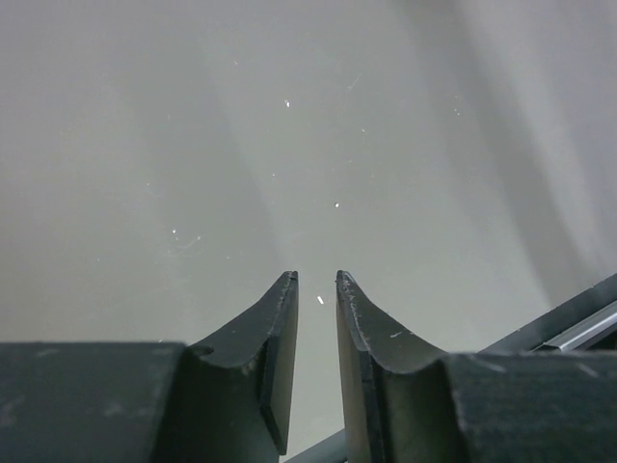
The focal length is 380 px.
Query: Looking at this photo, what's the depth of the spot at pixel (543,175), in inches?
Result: Around 16.6 inches.
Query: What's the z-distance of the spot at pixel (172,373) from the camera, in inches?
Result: The depth is 1.3 inches.
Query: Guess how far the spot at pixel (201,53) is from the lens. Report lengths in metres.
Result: About 0.336 metres from the camera.
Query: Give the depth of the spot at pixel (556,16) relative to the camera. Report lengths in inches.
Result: Roughly 17.3 inches from the viewpoint.
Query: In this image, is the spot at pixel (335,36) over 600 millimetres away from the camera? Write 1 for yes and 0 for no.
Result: 0
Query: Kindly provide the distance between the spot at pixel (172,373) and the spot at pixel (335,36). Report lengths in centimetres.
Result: roughly 39.5 centimetres
